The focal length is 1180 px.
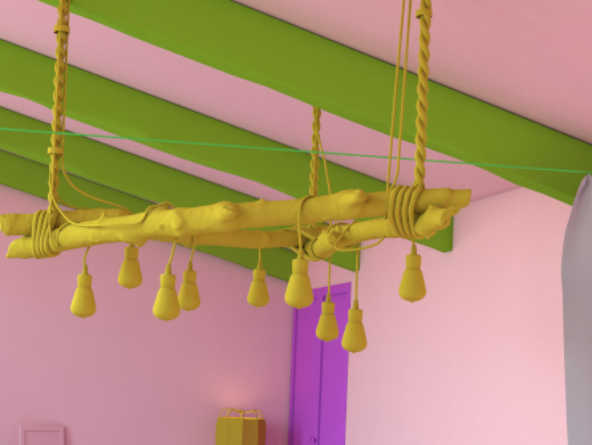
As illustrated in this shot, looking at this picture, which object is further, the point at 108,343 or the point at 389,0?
the point at 108,343

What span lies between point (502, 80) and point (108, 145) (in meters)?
4.35

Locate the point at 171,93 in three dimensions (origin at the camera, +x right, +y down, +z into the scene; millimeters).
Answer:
(-722, -744, 6931)

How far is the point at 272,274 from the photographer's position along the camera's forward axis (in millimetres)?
10854

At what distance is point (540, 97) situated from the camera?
521 centimetres

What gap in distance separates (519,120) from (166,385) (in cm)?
590

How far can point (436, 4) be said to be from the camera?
4586mm

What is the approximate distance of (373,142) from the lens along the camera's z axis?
21.9 feet

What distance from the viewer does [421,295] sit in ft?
14.1

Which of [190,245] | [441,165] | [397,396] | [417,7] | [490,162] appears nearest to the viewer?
[417,7]

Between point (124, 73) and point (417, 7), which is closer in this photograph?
point (417, 7)

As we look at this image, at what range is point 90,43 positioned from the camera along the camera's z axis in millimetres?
6438

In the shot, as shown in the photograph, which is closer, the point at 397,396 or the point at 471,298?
the point at 471,298

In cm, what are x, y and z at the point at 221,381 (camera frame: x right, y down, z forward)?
(-69, 147, 1075)

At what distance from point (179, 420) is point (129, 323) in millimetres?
994

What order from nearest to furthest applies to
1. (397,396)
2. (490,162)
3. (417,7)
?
(417,7), (490,162), (397,396)

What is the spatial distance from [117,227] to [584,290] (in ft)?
6.99

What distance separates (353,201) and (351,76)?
1333mm

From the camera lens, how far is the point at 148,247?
35.1 ft

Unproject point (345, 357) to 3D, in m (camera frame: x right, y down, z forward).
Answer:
(0.40, 1.09, 9.40)

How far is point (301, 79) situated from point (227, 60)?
339 millimetres

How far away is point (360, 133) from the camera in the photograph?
259 inches

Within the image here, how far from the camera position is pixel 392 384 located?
329 inches
